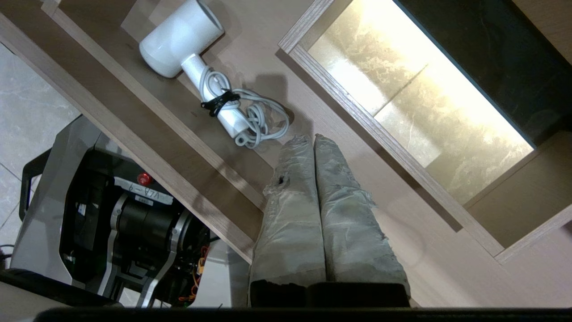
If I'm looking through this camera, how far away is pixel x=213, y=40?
roughly 45.4 centimetres
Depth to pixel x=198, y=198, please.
roughly 33.1 centimetres
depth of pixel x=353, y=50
roughly 67.0 centimetres
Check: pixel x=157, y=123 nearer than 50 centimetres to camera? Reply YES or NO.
YES
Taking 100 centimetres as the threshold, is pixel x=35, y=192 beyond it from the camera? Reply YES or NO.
NO
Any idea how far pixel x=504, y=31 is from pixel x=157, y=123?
roughly 52.7 centimetres
